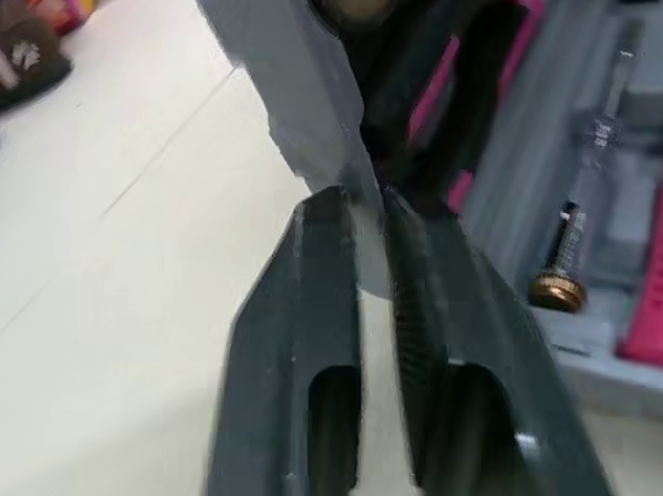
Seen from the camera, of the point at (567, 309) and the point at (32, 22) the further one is the point at (32, 22).
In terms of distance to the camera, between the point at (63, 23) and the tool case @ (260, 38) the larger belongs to the point at (63, 23).
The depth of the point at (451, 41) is 13.4 centimetres.
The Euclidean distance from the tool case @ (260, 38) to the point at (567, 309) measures 9.7 centimetres.
